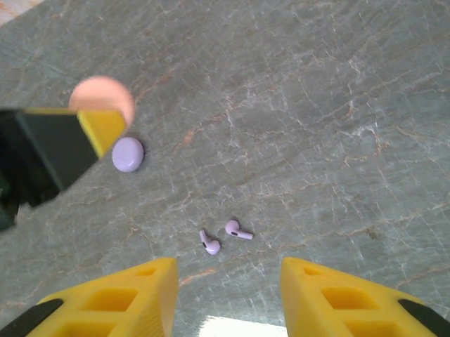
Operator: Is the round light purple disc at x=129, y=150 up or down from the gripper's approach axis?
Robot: Move down.
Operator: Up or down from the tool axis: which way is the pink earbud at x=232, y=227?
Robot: Go down.
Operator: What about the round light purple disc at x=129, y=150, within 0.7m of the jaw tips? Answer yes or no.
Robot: yes
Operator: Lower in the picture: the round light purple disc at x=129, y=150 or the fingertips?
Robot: The fingertips are lower in the picture.
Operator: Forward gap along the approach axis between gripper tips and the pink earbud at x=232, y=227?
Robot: 7.0in along the approach axis.
